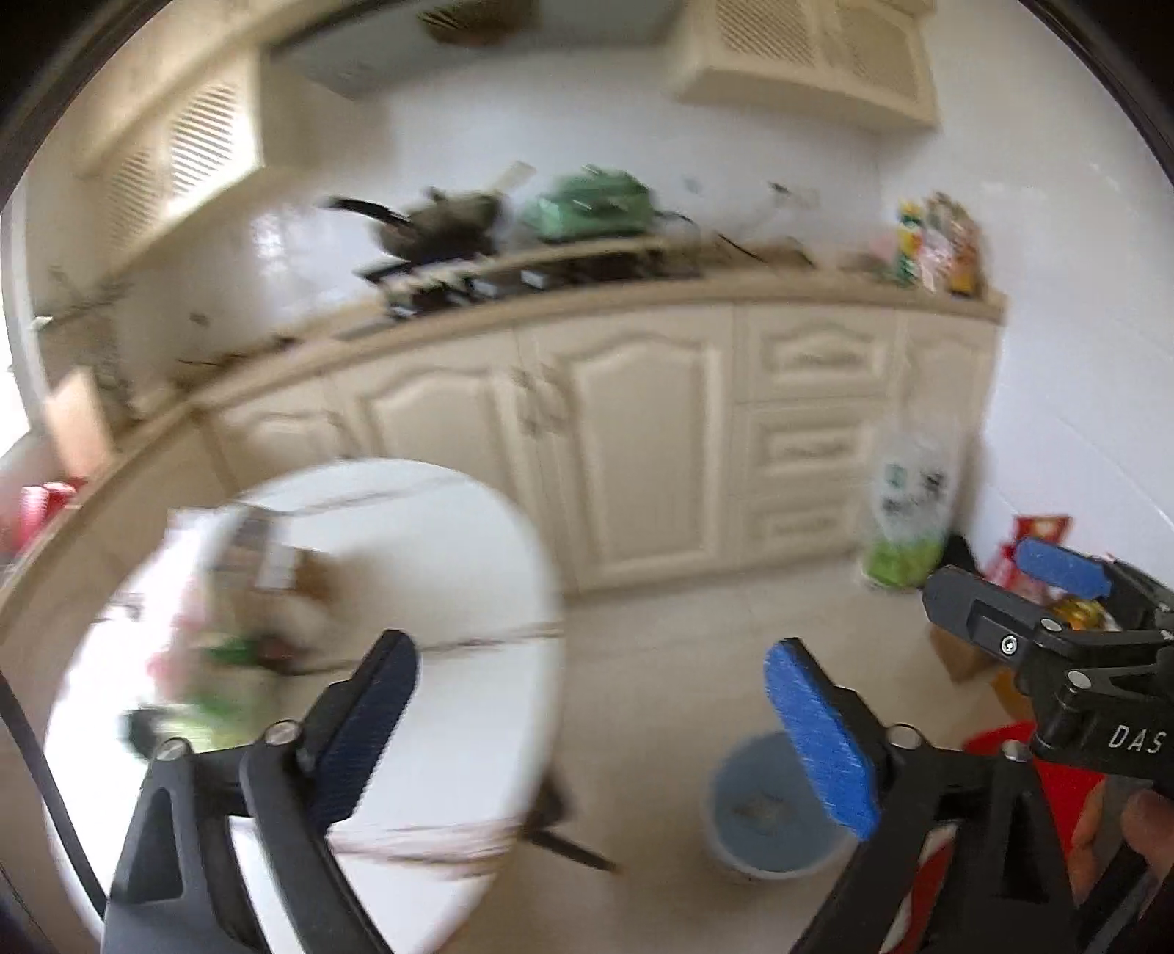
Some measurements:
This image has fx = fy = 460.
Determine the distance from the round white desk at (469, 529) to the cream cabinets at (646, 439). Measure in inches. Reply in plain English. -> distance from the round white desk at (469, 529) to the cream cabinets at (646, 439) is roughly 25 inches
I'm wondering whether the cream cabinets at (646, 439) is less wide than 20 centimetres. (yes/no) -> No.
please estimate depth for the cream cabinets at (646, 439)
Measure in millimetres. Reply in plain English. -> The range from the camera to the cream cabinets at (646, 439) is 933 millimetres.
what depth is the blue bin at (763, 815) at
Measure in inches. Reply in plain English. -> The estimated depth of the blue bin at (763, 815) from the camera is 26 inches.
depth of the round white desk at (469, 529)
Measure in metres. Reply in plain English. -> The estimated depth of the round white desk at (469, 529) from the camera is 0.36 metres.
